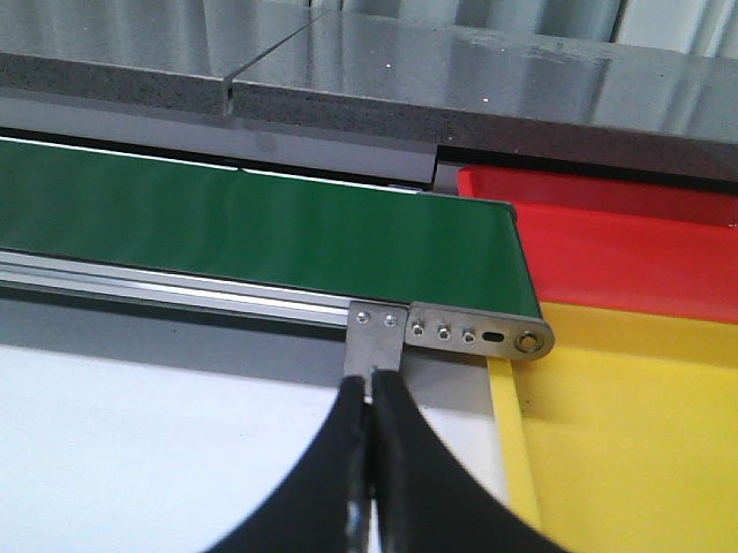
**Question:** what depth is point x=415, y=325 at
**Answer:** Around 313 mm.

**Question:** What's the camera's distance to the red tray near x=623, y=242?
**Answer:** Approximately 555 mm.

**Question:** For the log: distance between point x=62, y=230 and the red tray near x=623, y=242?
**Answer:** 481 mm or so.

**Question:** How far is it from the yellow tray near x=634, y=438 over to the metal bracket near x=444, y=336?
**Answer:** roughly 130 mm

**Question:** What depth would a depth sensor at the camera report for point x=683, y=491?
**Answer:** It's about 306 mm away.

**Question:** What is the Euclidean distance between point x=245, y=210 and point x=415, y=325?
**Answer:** The distance is about 154 mm.

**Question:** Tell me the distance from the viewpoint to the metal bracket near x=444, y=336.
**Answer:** I'd estimate 317 mm.

